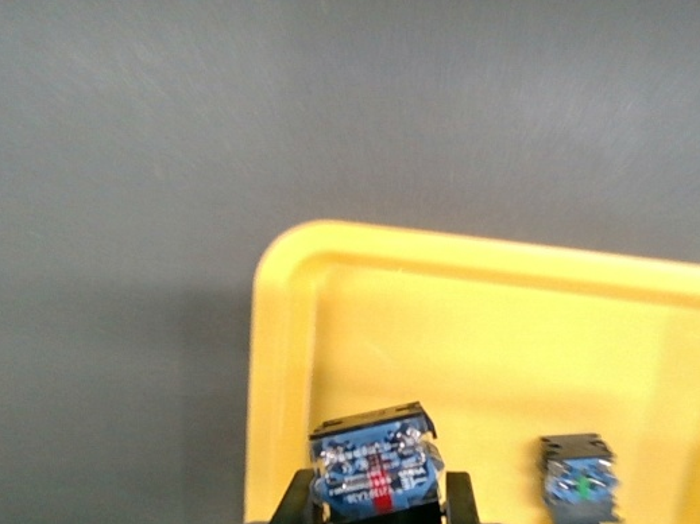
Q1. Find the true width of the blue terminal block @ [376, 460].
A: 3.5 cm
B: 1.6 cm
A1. A

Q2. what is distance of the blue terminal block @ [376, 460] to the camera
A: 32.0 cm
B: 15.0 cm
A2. B

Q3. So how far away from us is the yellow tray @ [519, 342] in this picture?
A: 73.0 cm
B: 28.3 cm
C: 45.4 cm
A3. B

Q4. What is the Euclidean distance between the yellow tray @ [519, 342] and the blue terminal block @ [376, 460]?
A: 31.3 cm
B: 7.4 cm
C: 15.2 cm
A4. C

